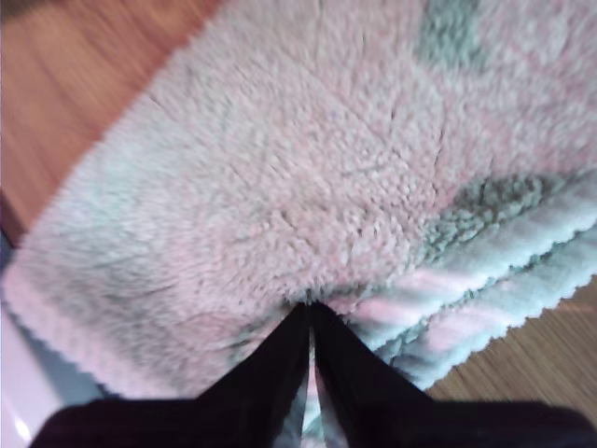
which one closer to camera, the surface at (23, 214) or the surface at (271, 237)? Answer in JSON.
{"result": "surface at (271, 237)"}

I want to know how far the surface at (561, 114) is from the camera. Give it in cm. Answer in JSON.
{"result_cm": 11.5}

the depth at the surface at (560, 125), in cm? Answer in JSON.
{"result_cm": 11.5}

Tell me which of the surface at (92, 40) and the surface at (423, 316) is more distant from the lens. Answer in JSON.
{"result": "surface at (92, 40)"}

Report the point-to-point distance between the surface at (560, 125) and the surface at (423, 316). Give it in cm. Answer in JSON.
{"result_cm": 6.4}

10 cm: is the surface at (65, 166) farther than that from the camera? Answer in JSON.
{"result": true}

